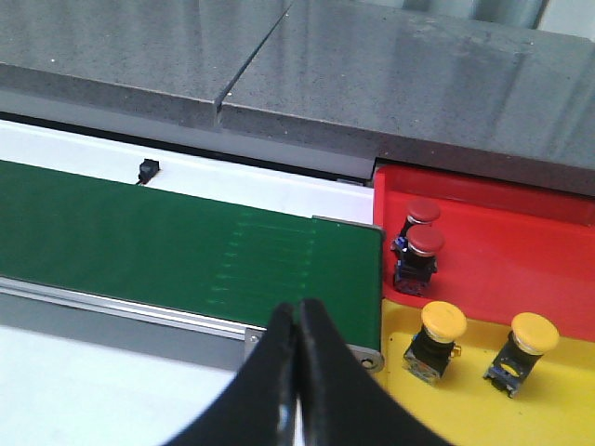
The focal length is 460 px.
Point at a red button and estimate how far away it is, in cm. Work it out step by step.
Location: (422, 209)
Edge pixels: (406, 206), (440, 213)
Size in the image = √((440 - 406)² + (213 - 206)²) = 35 px
Physical size ≈ 3.6 cm
Depth = focal length · physical size / size in the image = 460 · 3.6 / 35 = 47.3 cm
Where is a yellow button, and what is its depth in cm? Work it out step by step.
Location: (444, 322)
Edge pixels: (430, 302), (455, 337)
Size in the image = √((455 - 430)² + (337 - 302)²) = 43 px
Physical size ≈ 3.5 cm
Depth = focal length · physical size / size in the image = 460 · 3.5 / 43 = 37.4 cm
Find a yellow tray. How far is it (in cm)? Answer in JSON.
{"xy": [463, 409], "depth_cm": 40.5}
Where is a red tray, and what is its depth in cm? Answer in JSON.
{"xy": [517, 255], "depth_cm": 57.2}
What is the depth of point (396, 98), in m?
0.68
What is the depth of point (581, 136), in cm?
64.6
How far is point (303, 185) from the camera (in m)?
0.65
